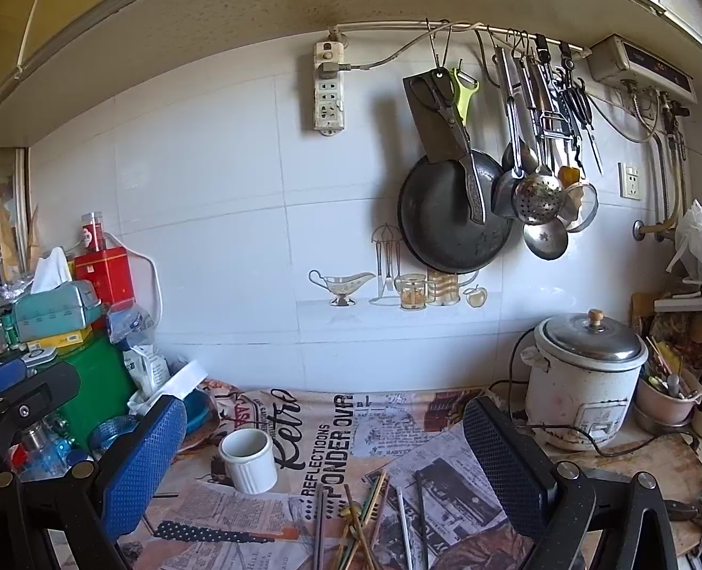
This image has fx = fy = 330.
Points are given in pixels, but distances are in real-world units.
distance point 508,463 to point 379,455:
555 millimeters.
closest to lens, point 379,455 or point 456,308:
Point 379,455.
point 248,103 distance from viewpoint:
587 millimeters.
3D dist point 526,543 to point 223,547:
452 millimeters.
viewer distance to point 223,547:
345 millimeters.
